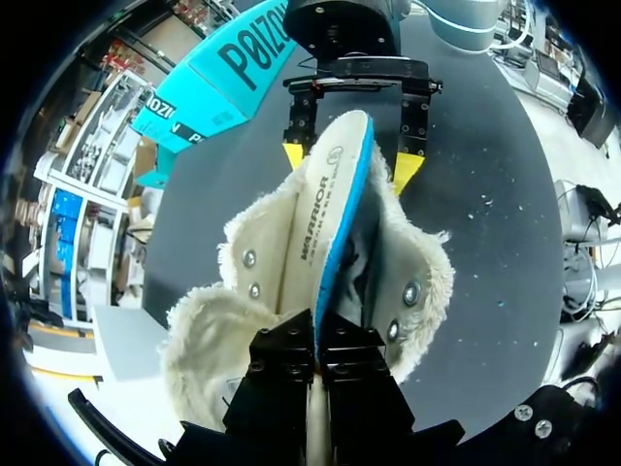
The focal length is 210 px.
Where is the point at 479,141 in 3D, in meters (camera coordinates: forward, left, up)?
(0.143, -0.164, 0.101)

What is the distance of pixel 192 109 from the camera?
24.0 centimetres

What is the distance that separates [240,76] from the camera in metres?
0.23

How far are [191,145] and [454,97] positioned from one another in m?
0.49

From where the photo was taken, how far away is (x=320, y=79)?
5.46 inches

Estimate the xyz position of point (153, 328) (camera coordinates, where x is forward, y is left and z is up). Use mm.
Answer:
(247, 292, -155)

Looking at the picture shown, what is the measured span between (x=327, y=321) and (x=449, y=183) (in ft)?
0.50

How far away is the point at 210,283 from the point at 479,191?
0.32 meters

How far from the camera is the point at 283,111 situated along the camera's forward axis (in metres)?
0.26

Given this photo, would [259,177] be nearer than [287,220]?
No

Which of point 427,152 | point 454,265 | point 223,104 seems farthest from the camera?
point 223,104

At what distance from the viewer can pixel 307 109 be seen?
0.497 ft

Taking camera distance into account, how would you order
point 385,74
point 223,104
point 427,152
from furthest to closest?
point 223,104 → point 427,152 → point 385,74

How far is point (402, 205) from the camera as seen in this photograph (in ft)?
0.54

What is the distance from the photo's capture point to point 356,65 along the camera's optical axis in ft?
0.37

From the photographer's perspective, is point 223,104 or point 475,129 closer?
point 475,129

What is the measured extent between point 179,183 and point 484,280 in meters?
0.49

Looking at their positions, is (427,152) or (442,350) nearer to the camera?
(442,350)

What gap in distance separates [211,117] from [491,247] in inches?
16.41

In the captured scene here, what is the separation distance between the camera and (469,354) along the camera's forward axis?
115 millimetres

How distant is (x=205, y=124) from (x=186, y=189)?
12.5 cm

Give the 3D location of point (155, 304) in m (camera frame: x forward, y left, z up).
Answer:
(0.293, 0.322, -0.126)

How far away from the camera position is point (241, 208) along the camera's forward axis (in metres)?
0.24
